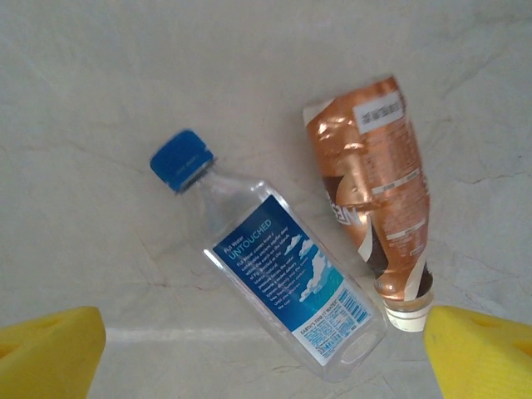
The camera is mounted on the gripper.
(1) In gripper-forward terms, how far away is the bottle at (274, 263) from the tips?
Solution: About 6.4 centimeters.
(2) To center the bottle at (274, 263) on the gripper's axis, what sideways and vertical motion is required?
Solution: Right 0.6 centimeters and down 2.7 centimeters.
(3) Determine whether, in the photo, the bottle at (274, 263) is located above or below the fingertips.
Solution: Above.
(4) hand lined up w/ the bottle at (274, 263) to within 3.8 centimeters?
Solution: Yes.
